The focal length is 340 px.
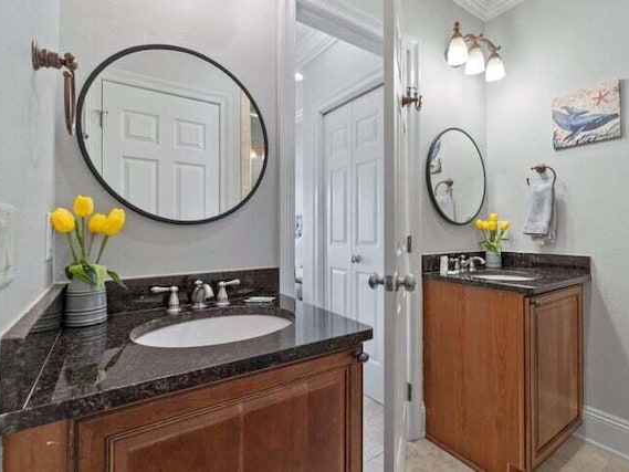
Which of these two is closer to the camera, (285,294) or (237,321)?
(237,321)

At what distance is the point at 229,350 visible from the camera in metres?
0.74

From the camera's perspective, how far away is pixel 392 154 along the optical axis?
3.82 ft

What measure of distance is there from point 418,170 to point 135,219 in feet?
4.88

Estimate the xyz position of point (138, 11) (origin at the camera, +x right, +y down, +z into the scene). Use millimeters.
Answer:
(-611, -781, 1181)

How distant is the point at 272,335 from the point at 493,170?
2.13m

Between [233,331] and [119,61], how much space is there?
99cm

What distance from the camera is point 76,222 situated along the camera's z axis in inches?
40.3

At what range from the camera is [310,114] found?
2.82 meters

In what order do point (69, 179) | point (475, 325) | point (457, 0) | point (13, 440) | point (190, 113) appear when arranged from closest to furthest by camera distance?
point (13, 440), point (69, 179), point (190, 113), point (475, 325), point (457, 0)

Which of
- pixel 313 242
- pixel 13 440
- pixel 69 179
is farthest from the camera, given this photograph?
pixel 313 242

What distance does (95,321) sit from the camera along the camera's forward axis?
0.94 metres

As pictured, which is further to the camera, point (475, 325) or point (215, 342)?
point (475, 325)

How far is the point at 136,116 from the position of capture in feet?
3.86

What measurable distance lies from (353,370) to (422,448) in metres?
1.32

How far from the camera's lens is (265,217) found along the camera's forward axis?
4.64ft

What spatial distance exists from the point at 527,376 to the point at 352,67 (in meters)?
2.14

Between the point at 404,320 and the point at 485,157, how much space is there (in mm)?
1467

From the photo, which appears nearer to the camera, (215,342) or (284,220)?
(215,342)

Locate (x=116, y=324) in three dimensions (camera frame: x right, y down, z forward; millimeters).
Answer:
(-562, 252, 965)

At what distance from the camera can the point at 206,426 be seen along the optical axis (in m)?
0.67

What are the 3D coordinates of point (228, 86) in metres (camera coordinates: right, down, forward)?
(-0.34, -0.59, 1.34)

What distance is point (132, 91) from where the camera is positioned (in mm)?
1171
